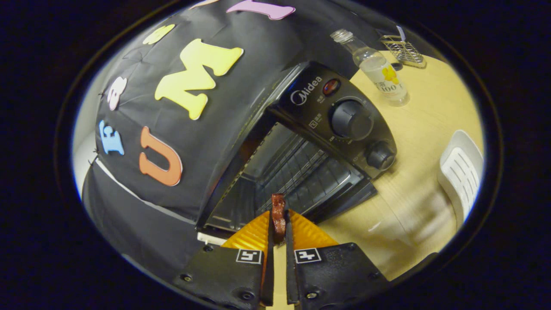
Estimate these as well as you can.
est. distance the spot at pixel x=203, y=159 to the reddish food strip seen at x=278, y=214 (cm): 50.9
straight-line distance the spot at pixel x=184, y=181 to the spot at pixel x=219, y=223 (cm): 51.1
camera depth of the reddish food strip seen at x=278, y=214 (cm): 11.6
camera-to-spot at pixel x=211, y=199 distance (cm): 14.8
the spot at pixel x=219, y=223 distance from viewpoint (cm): 21.1
